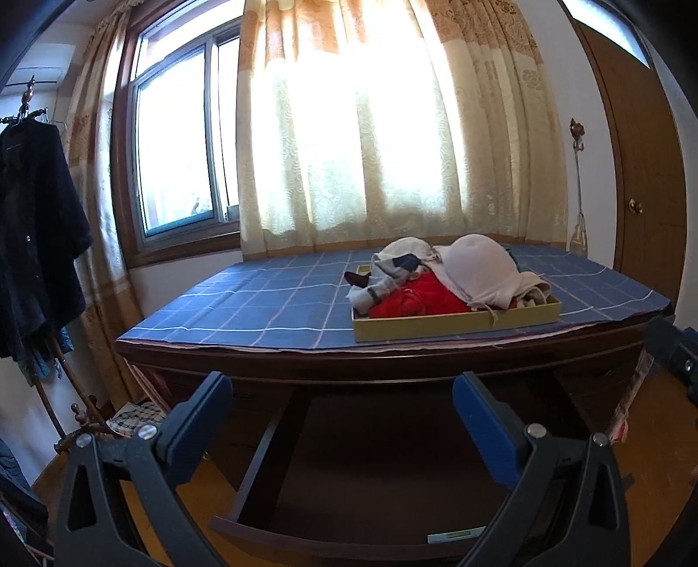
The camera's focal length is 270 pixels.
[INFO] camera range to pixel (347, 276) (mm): 423
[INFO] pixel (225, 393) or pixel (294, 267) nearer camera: pixel (225, 393)
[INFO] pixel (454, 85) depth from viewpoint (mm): 567
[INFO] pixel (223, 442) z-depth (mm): 513
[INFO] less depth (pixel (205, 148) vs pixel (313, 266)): pixel (313, 266)
